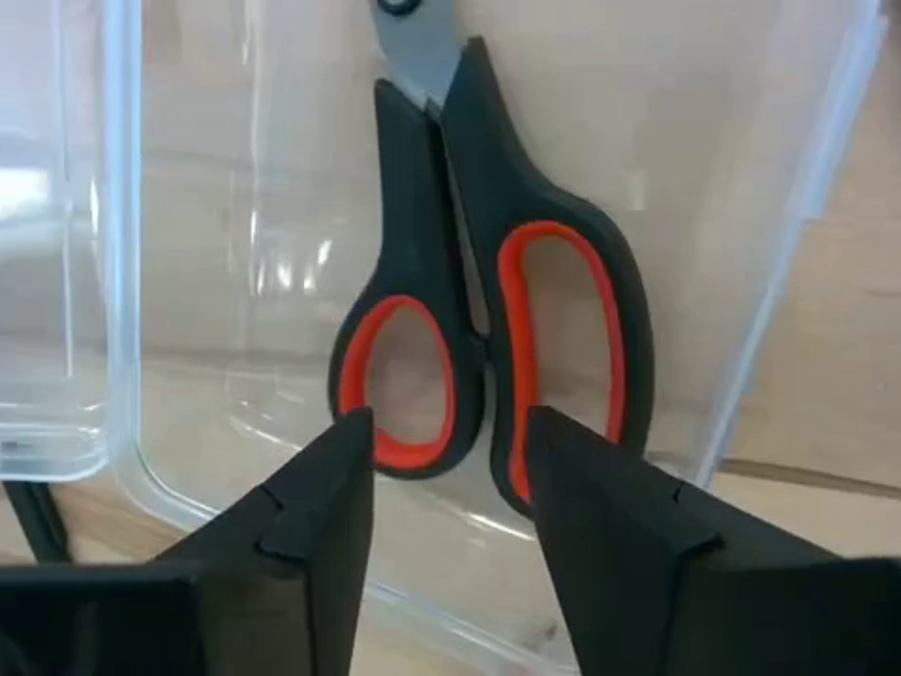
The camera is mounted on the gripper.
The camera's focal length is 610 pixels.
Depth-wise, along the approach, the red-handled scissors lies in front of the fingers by 0.04 m.
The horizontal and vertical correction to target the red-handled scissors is 0.00 m left and 0.05 m up.
